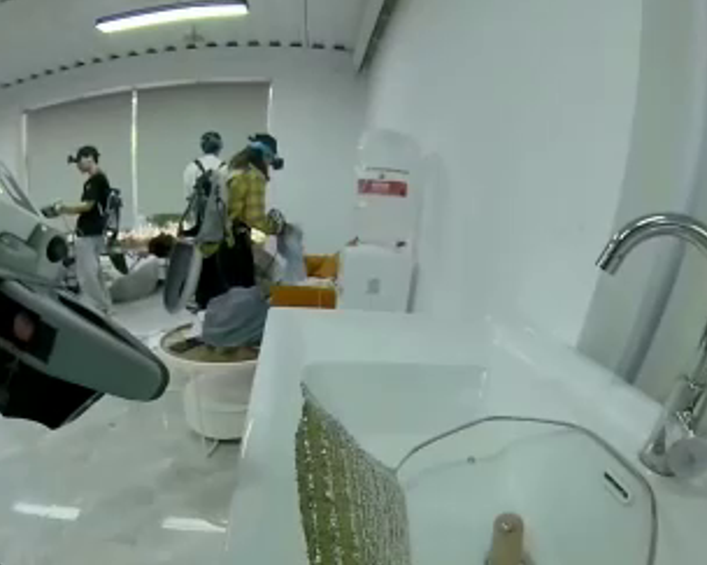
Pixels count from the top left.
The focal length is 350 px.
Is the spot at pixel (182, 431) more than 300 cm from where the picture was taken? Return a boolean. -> false
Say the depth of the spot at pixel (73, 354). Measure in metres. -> Estimated at 0.153 m.
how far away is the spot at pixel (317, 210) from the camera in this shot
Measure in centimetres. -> Estimated at 415.8 cm.
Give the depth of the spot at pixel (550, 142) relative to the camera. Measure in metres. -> Around 0.701 m.
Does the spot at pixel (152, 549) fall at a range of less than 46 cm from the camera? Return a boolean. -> false
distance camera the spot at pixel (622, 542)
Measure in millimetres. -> Around 245 mm.
